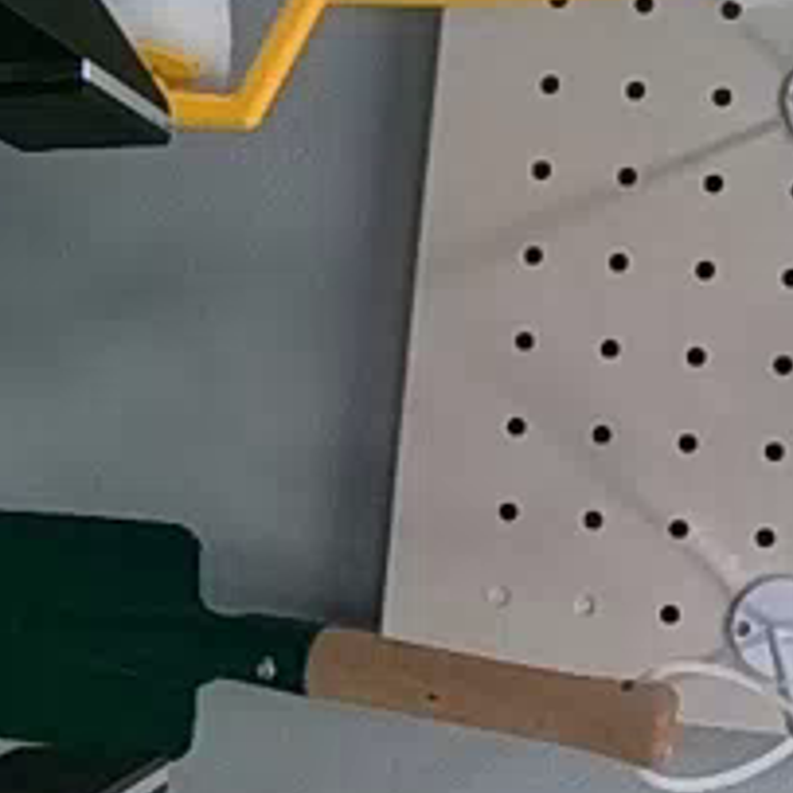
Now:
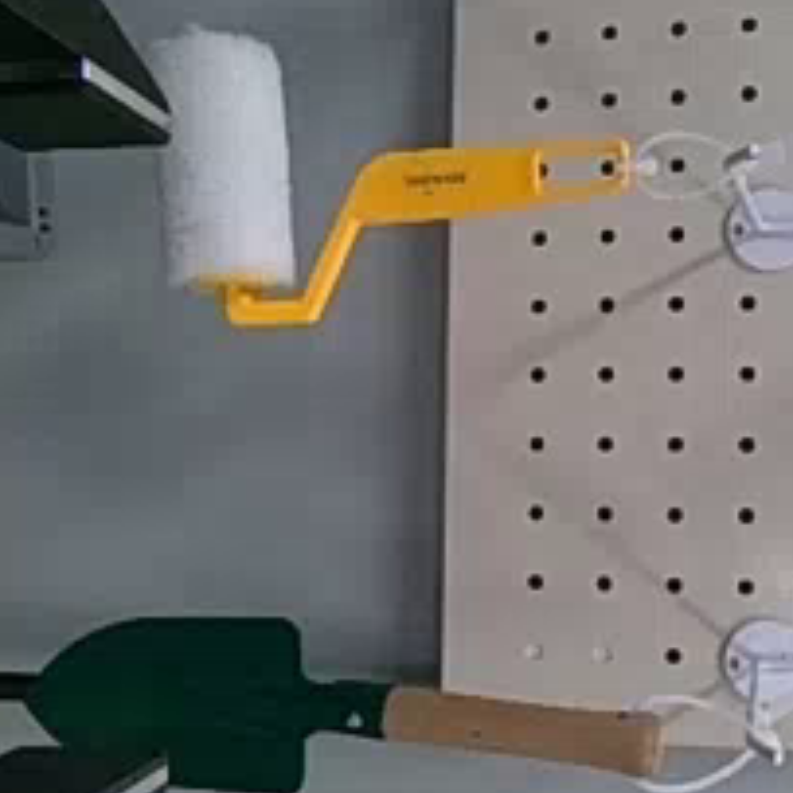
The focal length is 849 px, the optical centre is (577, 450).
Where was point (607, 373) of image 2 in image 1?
[620, 261]
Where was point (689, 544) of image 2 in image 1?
[702, 481]
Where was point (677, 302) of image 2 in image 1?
[715, 181]
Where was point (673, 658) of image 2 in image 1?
[670, 617]
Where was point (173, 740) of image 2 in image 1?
[21, 675]
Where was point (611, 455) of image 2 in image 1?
[616, 362]
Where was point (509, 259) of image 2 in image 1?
[509, 107]
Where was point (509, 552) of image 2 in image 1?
[479, 472]
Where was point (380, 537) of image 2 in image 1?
[317, 444]
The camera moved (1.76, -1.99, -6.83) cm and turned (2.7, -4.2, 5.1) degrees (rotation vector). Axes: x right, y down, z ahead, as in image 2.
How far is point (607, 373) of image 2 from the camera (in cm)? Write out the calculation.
Same point in image 1: (620, 261)
Lens distortion: small
Without the rotation = (620, 261) rotated by (-2.7, 4.2, -5.1) degrees = (667, 296)
Disparity in y = 296 − 373 = -77 px
Pixels from centre = 296 − 450 = -154 px
Depth = (focal length × move down − pixels from centre × move ahead) ÷ disparity = (849 × (-1.99) − (-154) × (-6.83)) ÷ (-77) = (-1689.51 − 1051.82) ÷ (-77) = -2741.33 ÷ (-77) = 35.6 cm
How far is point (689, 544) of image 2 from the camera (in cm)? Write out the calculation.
Same point in image 1: (702, 481)
Lens distortion: small
Without the rotation = (702, 481) rotated by (-2.7, 4.2, -5.1) degrees = (771, 508)
Disparity in x = 771 − 689 = 82 px
Pixels from centre = 771 − 577 = 194 px
Depth = (focal length × move right − pixels from centre × move ahead) ÷ disparity = (849 × 1.76 − 194 × (-6.83)) ÷ 82 = (1494.24 − (-1325.02)) ÷ 82 = 2819.26 ÷ 82 = 34.4 cm
